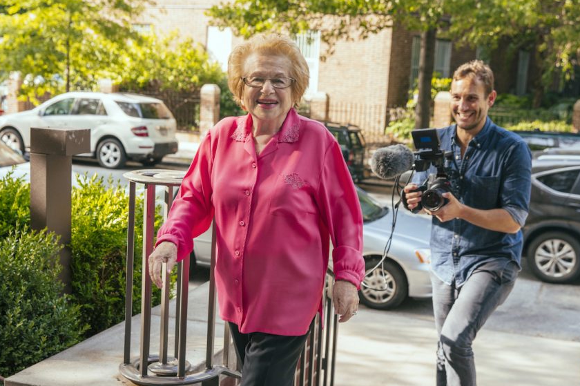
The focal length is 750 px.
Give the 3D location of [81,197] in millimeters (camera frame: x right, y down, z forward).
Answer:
(-1339, 27, 4817)

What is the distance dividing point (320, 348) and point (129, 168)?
46.4 ft

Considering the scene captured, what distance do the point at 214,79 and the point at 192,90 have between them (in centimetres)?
91

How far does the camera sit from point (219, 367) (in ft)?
11.3

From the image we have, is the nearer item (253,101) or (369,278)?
(253,101)

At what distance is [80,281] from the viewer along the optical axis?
13.8 ft

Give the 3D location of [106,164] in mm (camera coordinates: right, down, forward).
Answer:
(-4271, -659, 17519)

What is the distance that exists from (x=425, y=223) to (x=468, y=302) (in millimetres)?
5133

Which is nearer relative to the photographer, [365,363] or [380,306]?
[365,363]

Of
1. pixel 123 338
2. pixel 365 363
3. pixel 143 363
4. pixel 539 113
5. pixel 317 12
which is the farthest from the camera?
pixel 539 113

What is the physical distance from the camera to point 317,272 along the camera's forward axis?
2663mm

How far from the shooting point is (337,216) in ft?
8.82

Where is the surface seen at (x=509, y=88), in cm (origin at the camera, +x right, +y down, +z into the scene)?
(851, -406, 2920)

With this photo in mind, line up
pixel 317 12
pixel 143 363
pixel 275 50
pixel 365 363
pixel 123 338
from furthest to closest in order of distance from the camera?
pixel 317 12 > pixel 365 363 > pixel 123 338 > pixel 143 363 > pixel 275 50

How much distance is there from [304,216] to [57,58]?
19.4 metres

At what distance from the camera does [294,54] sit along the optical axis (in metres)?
2.71

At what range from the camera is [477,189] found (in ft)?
12.1

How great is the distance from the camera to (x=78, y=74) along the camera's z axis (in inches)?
880

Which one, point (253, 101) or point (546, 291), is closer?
point (253, 101)

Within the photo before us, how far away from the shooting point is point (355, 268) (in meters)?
2.62

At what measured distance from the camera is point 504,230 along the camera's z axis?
356 centimetres

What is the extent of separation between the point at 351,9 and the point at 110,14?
26.3 feet

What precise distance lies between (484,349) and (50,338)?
13.6 ft
